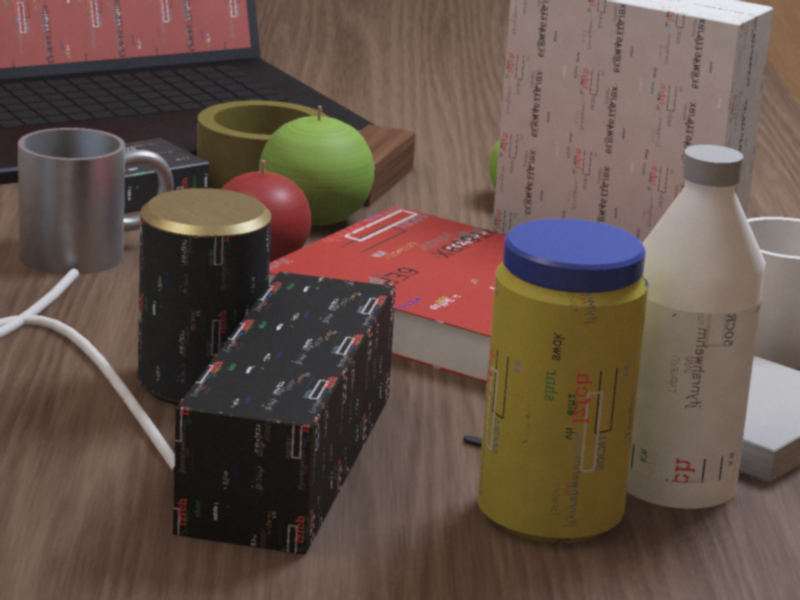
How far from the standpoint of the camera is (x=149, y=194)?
1.559m

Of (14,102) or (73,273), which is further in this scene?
(14,102)

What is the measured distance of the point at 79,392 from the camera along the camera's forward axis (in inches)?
49.64

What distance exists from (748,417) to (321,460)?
0.271 m

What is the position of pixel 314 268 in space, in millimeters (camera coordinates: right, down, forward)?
(-54, -20, 1385)

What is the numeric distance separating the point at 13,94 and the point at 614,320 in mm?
829

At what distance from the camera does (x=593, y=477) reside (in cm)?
110.5

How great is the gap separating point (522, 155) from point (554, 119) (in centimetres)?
3.7

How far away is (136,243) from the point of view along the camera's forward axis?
1.497 metres

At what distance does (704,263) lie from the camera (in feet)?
3.677

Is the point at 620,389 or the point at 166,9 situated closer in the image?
the point at 620,389

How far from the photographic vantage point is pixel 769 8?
1415mm

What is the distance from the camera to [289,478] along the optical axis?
107.9 cm

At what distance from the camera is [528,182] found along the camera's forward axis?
148.1cm

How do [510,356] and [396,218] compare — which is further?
[396,218]

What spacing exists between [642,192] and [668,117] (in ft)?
0.181

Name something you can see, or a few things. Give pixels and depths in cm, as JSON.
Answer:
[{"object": "can", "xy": [196, 281], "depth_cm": 121.8}, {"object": "laptop", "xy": [134, 69], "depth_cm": 186.0}]

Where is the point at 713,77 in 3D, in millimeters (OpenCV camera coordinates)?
(199, -141, 1390)
